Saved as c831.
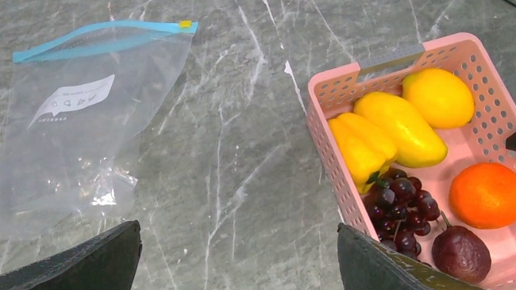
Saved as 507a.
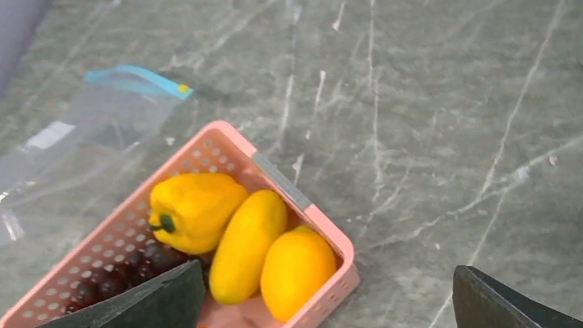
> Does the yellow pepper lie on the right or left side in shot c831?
Right
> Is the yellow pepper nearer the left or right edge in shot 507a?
Left
